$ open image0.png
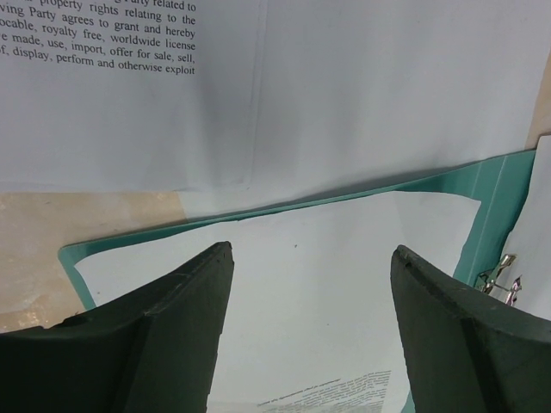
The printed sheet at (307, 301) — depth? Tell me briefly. That's 24.0 cm.
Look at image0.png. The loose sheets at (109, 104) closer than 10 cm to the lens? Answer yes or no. No.
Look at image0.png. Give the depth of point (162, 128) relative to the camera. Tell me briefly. Approximately 15.9 cm.
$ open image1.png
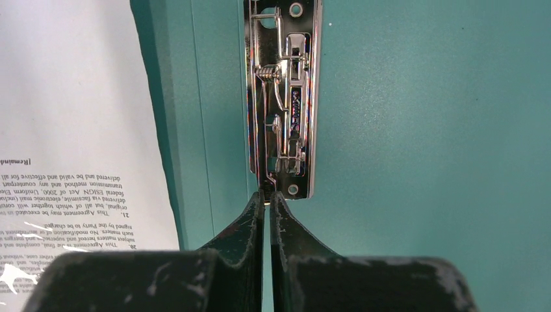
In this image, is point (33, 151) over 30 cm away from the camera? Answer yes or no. No.
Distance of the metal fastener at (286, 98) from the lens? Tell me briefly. Depth: 13.0 cm.
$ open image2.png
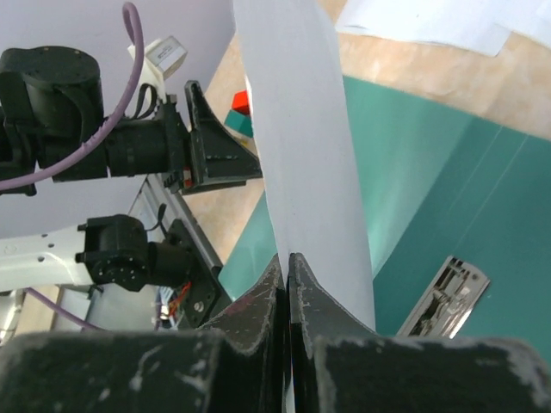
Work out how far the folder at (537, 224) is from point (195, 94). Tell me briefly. They're about 31.0 cm apart.
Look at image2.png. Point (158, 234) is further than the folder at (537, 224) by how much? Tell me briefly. Point (158, 234) is farther by 44.9 cm.
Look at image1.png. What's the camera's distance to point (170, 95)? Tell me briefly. Roughly 13.5 cm from the viewpoint.
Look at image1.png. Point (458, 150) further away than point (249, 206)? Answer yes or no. Yes.
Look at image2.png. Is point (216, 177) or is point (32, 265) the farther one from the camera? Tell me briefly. Looks like point (32, 265).
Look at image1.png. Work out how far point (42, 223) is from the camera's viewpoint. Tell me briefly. That's 15.6 cm.
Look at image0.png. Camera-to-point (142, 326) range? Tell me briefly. Approximately 7.6 cm.
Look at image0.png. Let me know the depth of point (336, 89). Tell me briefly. Point (336, 89) sits about 16.9 cm away.
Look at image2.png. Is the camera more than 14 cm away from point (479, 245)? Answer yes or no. Yes.
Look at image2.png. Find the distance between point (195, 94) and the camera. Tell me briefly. Roughly 36.7 cm from the viewpoint.
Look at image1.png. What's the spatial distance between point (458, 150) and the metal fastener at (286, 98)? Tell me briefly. Around 9.7 cm, point to point.
